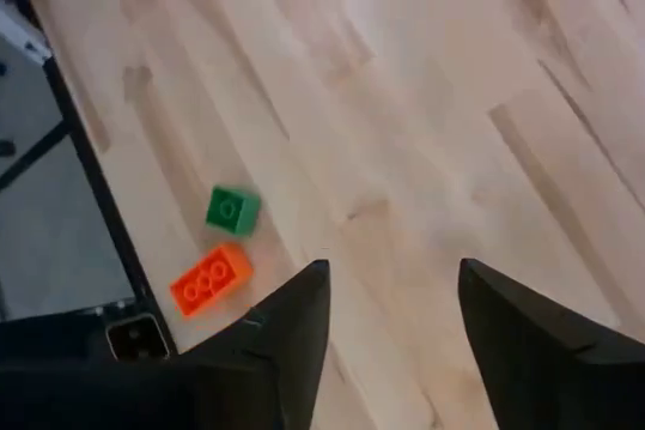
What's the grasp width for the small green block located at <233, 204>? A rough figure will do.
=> 4 cm
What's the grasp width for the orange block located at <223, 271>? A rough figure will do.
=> 3 cm
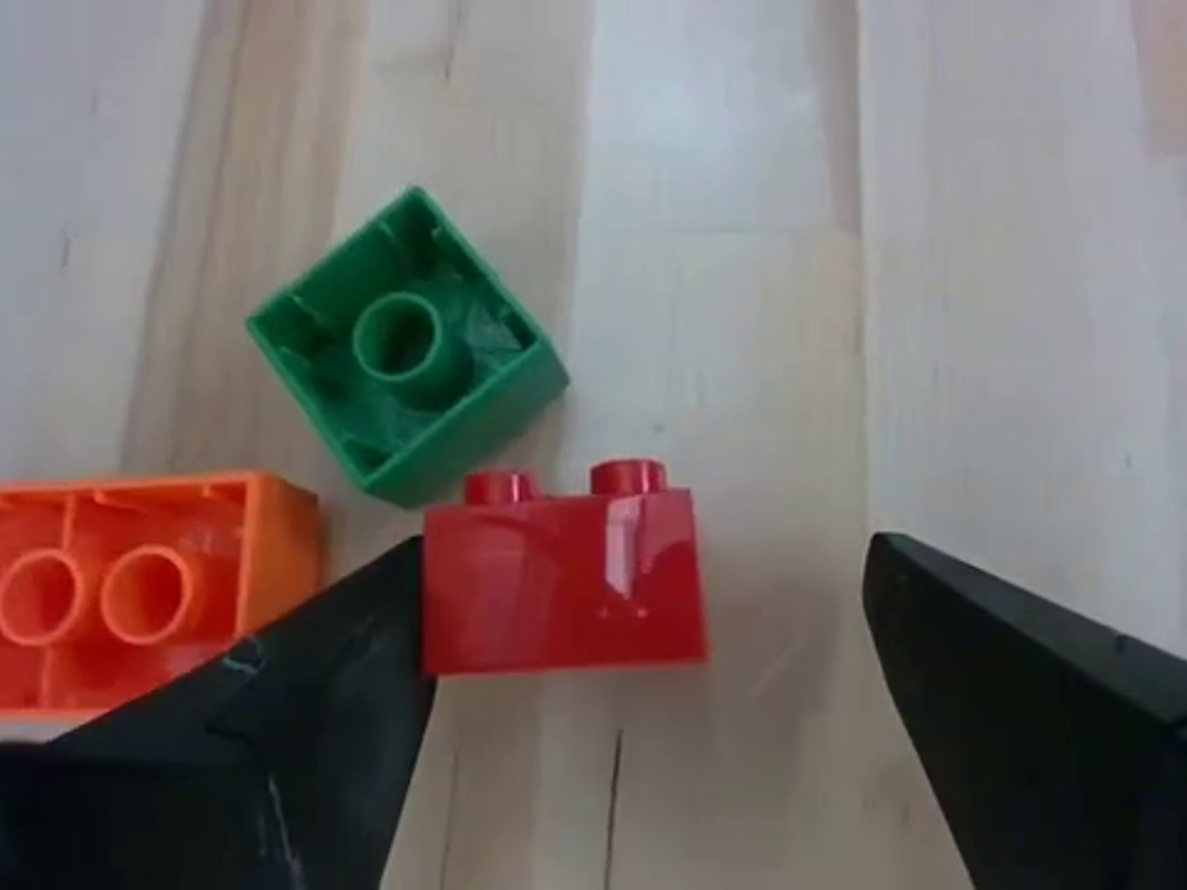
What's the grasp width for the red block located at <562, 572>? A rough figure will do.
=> 2 cm
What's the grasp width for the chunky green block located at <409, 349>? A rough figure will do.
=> 3 cm
